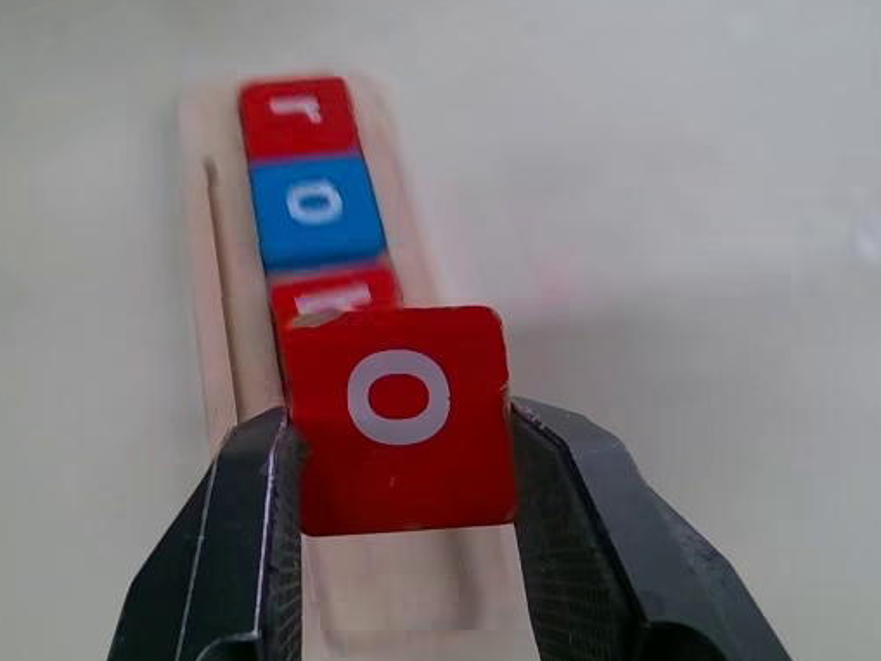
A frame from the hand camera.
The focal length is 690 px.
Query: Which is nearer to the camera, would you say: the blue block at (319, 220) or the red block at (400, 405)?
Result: red block
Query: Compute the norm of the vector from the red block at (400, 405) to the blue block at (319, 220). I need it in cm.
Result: 9.1
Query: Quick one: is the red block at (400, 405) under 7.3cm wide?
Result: Yes
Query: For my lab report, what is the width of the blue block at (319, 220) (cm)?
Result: 3.1
